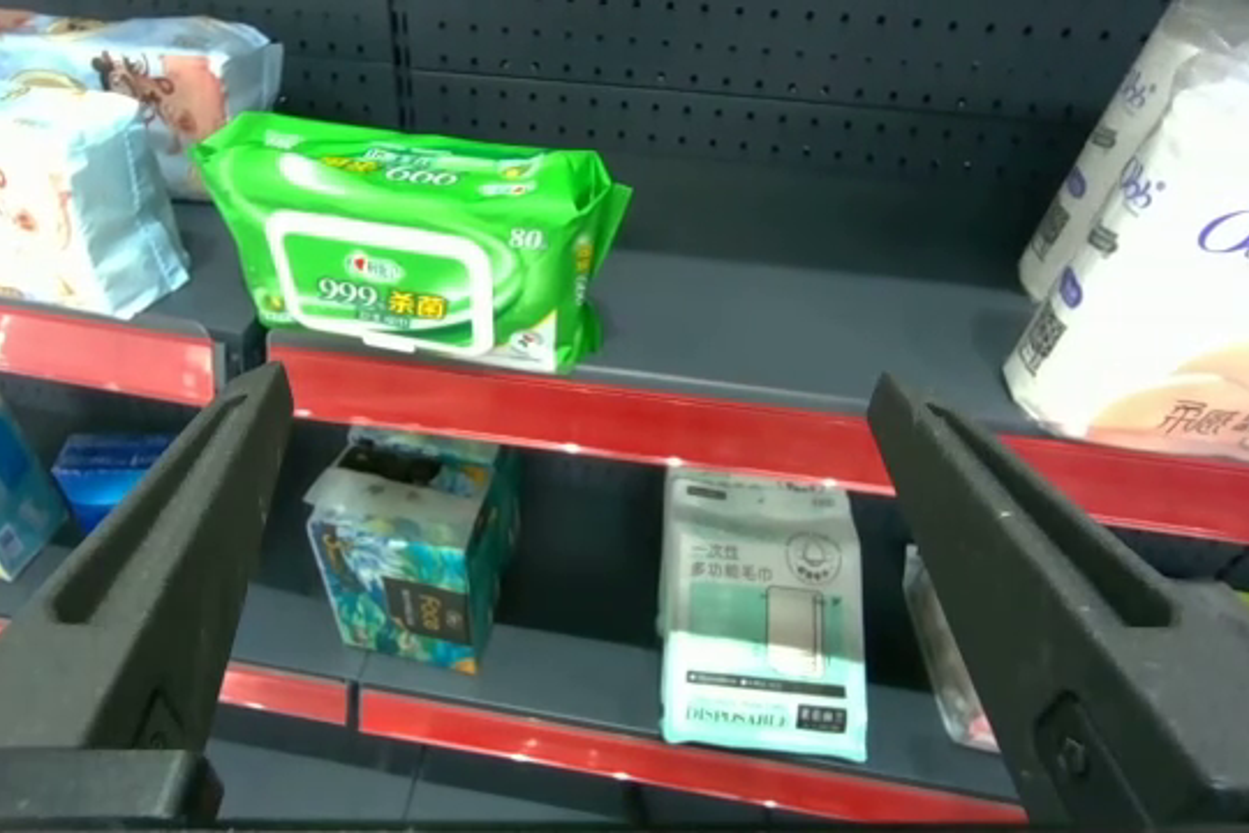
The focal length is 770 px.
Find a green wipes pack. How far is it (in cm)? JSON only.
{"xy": [415, 232], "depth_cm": 35.2}
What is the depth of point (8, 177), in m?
0.392
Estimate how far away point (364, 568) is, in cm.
68.2
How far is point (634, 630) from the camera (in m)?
0.794
